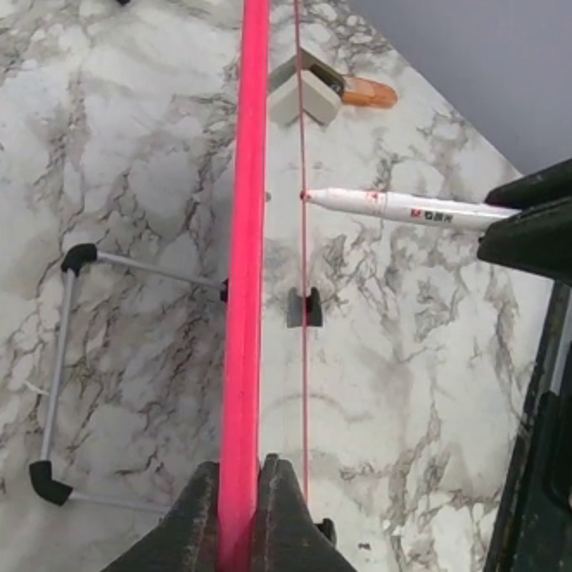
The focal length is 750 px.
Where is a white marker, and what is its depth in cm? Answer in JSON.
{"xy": [372, 203], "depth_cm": 26.5}
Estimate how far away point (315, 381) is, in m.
0.503
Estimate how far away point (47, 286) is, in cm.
42.0
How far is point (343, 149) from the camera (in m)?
0.638
